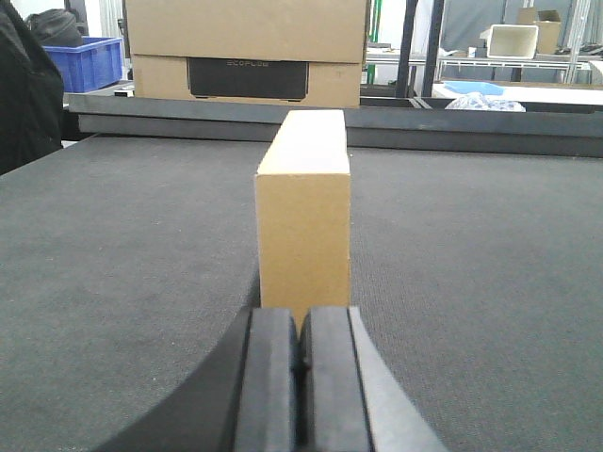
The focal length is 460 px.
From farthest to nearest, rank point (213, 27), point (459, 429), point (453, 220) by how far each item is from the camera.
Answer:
1. point (213, 27)
2. point (453, 220)
3. point (459, 429)

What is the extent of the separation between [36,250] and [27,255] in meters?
0.011

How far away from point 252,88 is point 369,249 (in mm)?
547

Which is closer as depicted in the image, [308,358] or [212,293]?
[308,358]

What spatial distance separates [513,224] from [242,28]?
614 millimetres

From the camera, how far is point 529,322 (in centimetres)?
40.0

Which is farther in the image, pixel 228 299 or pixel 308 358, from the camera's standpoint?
pixel 228 299

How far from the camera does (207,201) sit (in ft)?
2.140

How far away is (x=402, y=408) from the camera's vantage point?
0.262 feet

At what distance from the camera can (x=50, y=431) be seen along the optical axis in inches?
11.19

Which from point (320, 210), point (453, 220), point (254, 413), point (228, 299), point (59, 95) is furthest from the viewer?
point (59, 95)

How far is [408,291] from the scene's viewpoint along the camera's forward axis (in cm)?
44.3

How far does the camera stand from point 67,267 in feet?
1.543

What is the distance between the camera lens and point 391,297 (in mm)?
433

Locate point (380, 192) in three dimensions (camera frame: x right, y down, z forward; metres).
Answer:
(0.134, -0.019, 0.704)

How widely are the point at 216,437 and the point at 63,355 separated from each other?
329 mm

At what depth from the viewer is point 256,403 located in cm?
7.8

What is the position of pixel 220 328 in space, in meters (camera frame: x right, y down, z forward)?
(-0.057, 0.101, 0.384)

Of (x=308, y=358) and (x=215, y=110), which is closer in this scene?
(x=308, y=358)

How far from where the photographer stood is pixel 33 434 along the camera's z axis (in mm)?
282

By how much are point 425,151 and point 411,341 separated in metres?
0.632

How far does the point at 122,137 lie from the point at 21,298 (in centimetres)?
63.6

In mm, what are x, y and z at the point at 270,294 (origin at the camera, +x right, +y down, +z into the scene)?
(-12, 52, 273)
